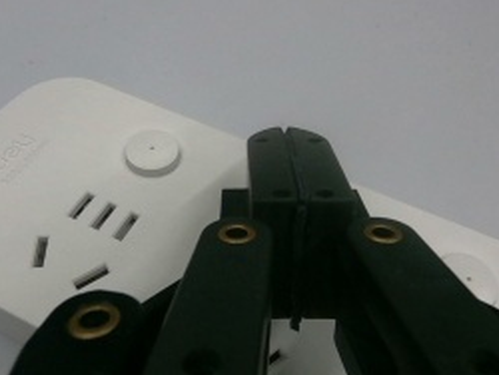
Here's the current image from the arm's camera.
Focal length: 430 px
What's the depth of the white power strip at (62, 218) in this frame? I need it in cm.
10.2
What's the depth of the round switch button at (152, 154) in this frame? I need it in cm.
11.4
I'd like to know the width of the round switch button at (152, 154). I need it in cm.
1.4
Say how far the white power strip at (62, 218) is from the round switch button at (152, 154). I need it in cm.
2.7
